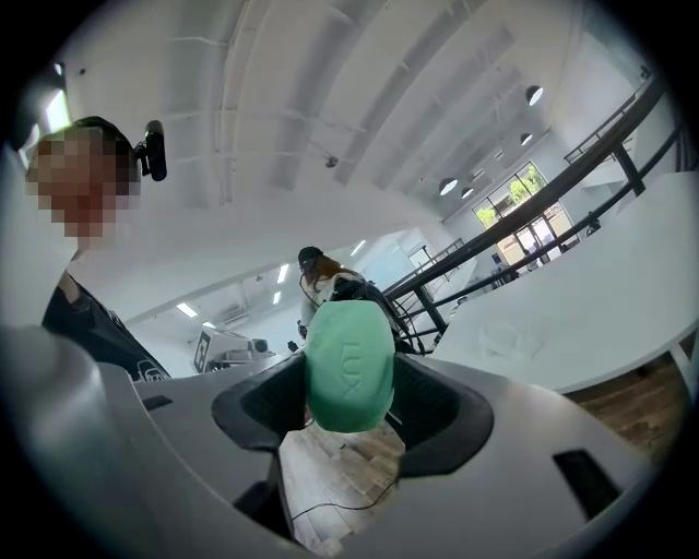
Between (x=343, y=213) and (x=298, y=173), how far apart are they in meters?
1.37

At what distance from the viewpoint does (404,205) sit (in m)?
5.47

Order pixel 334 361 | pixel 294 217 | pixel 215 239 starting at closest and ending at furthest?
pixel 334 361, pixel 215 239, pixel 294 217

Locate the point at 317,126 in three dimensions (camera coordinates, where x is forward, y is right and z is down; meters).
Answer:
(2.207, -0.541, -2.574)

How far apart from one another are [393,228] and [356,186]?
164.7cm

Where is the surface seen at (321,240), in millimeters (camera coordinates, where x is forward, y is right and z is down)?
(3256, -553, -739)

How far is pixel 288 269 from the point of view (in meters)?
4.95

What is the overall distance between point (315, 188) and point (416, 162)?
3398mm

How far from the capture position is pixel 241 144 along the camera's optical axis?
1870mm

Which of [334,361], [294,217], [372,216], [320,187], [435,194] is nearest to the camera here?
[334,361]

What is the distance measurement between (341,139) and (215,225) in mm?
3013

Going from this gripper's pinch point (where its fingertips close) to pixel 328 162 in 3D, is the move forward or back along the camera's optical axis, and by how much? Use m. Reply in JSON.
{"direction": "forward", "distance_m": 2.156}

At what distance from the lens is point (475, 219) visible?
19.782 feet

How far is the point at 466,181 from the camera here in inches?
208.85

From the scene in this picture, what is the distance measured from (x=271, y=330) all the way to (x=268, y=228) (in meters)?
5.07

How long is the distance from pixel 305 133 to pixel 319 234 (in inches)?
73.89

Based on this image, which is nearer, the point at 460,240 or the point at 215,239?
the point at 215,239

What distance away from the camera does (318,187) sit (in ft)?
11.86

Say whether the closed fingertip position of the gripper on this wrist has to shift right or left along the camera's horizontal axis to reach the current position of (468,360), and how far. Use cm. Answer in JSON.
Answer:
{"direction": "right", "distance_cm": 37.7}

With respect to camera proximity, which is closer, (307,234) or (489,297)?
(489,297)

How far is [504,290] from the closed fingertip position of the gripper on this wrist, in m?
0.92

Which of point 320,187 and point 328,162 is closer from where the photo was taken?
point 328,162

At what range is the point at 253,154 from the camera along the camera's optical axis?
2.14m

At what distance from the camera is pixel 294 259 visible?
2862 millimetres

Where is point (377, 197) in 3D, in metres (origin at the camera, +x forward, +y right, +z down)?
(4.762, 0.864, -2.475)

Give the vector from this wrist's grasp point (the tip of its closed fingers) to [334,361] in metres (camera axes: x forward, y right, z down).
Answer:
(-0.018, -0.001, -0.005)

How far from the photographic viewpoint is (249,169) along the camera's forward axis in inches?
91.66
